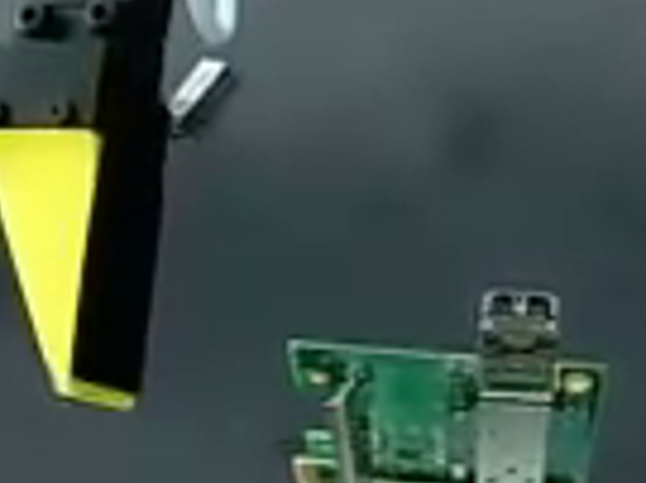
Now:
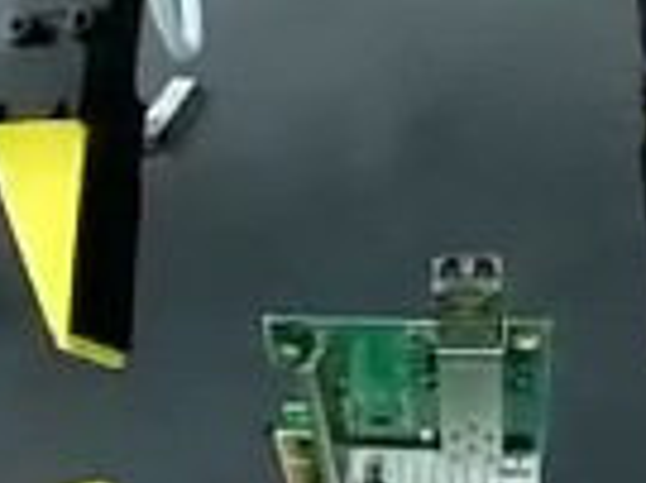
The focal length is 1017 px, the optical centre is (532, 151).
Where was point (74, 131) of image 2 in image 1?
[85, 142]
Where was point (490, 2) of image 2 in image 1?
out of view
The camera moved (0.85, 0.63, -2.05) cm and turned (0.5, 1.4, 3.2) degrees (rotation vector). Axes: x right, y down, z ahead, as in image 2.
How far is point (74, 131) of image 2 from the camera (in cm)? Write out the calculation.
Match in image 1: (85, 142)
Lens distortion: too large to triangulate
Depth by eye ≈ 14.9 cm
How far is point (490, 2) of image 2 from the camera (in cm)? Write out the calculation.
Match in image 1: out of view, so can't triangulate
Depth by eye ≈ 60.4 cm
